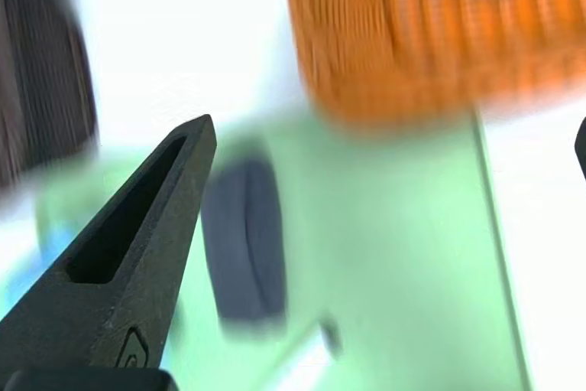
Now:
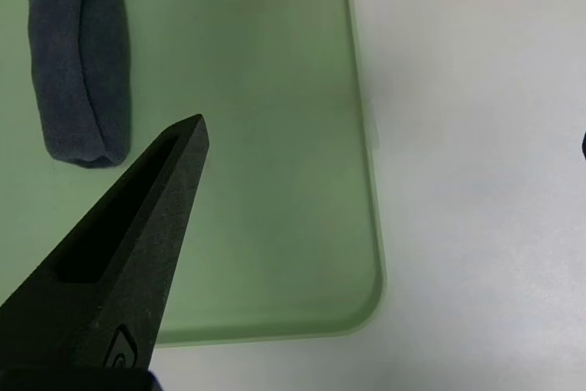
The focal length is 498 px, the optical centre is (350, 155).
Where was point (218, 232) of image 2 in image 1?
[368, 379]
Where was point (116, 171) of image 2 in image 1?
[272, 318]
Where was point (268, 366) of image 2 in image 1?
out of view
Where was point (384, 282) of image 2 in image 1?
out of view
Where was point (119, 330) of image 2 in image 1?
on the gripper
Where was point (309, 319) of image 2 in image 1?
out of view
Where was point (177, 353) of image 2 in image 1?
out of view
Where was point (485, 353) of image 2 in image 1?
out of view
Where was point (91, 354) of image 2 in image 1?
on the gripper
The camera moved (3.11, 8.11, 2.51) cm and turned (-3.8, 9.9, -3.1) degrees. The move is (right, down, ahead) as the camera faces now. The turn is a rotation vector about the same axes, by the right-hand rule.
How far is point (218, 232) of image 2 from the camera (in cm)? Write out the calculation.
Same point in image 1: (368, 379)
Lens distortion: small
With the camera's turn undone = (368, 379) rotated by (3.8, -9.9, 3.1) degrees = (271, 341)
Parallax in y = 341 - 232 = 109 px
Pixels from centre = 341 - 155 = 186 px
Depth = (focal length * move down - pixels from centre * move ahead) / parallax = (498 * 8.11 - 186 * 2.51) / 109 = (4038.78 - 466.86) / 109 = 3571.92 / 109 = 32.8 cm
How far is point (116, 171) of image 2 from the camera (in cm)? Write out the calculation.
Same point in image 1: (272, 318)
Lens distortion: small
With the camera's turn undone = (272, 318) rotated by (3.8, -9.9, 3.1) degrees = (175, 282)
Parallax in y = 282 - 171 = 111 px
Pixels from centre = 282 - 155 = 127 px
Depth = (focal length * move down - pixels from centre * move ahead) / parallax = (498 * 8.11 - 127 * 2.51) / 111 = (4038.78 - 318.77) / 111 = 3720.01 / 111 = 33.5 cm
